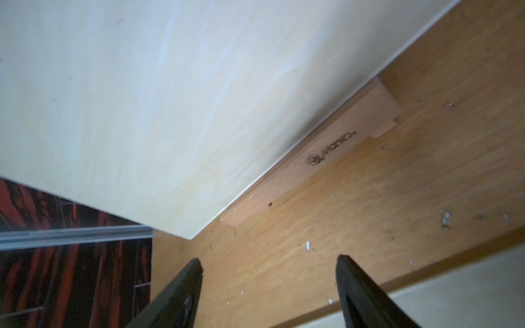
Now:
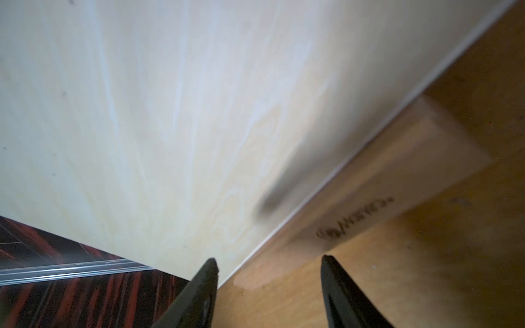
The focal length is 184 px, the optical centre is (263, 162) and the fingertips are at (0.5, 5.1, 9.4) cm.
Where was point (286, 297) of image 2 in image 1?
[258, 235]
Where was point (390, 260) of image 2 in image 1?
[342, 190]
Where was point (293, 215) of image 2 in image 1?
[287, 153]
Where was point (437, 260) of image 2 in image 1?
[370, 183]
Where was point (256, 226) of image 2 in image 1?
[253, 165]
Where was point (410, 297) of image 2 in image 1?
[351, 208]
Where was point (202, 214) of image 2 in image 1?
[210, 155]
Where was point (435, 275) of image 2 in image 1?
[368, 191]
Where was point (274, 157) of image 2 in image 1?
[285, 105]
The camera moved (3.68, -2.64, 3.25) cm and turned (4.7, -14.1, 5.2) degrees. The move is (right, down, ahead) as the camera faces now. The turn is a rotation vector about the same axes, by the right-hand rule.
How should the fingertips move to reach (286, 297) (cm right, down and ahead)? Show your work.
Match in image 1: (258, 235)
Lens distortion: small
With the camera's turn undone = (258, 235) rotated by (-4.7, 14.1, -5.2) degrees = (313, 254)
Parallax in y = 254 - 297 = -43 px
Pixels from centre = 254 - 162 = 92 px
Depth = (focal length · move down - pixels from centre · move ahead) / parallax = (184 · (-2.64) - 92 · 3.25) / (-43) = (-485.76 - 299) / (-43) = -784.76 / (-43) = 18.3 cm
Right of the camera ≈ 2.3 cm
Down from the camera ≈ 12.5 cm
Offset = (right, down, depth) - fingertips = (2.3, 12.5, 18.3) - (0.5, 5.1, 9.4) = (1.8, 7.4, 8.9) cm
Between the fingers? no
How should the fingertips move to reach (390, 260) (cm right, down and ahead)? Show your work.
Match in image 1: (342, 190)
Lens distortion: small
With the camera's turn undone = (342, 190) rotated by (-4.7, 14.1, -5.2) degrees = (409, 201)
Parallax in y = 201 - 260 = -59 px
Pixels from centre = 201 - 162 = 39 px
Depth = (focal length · move down - pixels from centre · move ahead) / parallax = (184 · (-2.64) - 39 · 3.25) / (-59) = (-485.76 - 126.75) / (-59) = -612.51 / (-59) = 10.4 cm
Right of the camera ≈ 7.2 cm
Down from the camera ≈ 5.2 cm
Offset = (right, down, depth) - fingertips = (7.2, 5.2, 10.4) - (0.5, 5.1, 9.4) = (6.7, 0.1, 1.0) cm
Between the fingers? no
